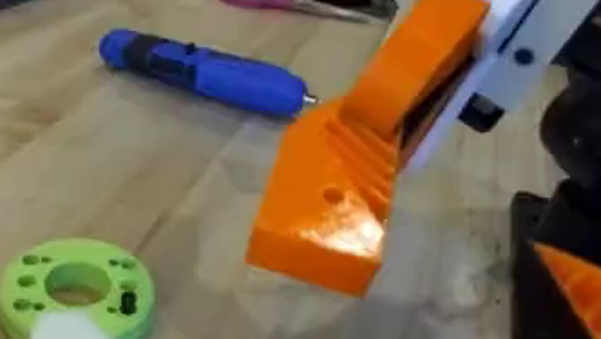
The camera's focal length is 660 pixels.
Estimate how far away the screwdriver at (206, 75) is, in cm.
61.6
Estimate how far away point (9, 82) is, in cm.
60.7
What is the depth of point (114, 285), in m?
0.38
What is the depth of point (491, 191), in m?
0.58
